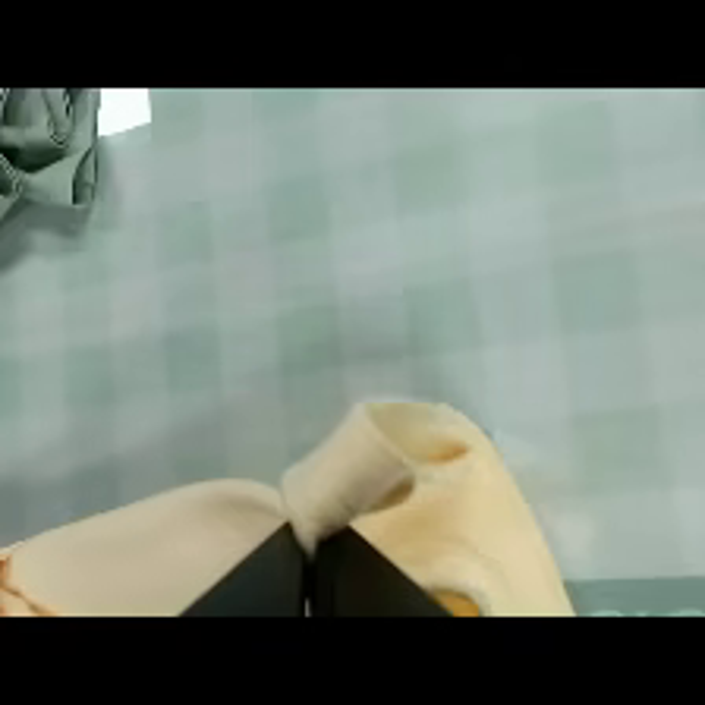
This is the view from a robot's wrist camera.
### How far is point (x=347, y=180) from me, looking through this camera, in centimeters?
About 43 centimeters from the camera.

### How far is point (x=609, y=240) from me, looking through this camera, in centimeters?
About 38 centimeters from the camera.

### How far is point (x=310, y=341) from me, looking through this camera, in centimeters?
About 43 centimeters from the camera.

### How far is point (x=158, y=140) from me, looking through this camera, in centimeters?
About 48 centimeters from the camera.

### How far is point (x=111, y=435) from me, looking through this camera, in centimeters?
About 48 centimeters from the camera.

### How far is point (x=20, y=498) from me, looking through this camera, in centimeters?
About 50 centimeters from the camera.

### In the actual world, point (x=158, y=140) is how far from point (x=111, y=435), in centimeters?
Just about 20 centimeters.

### How far is point (x=555, y=391) from where the picture was taken, in centimeters?
About 38 centimeters from the camera.

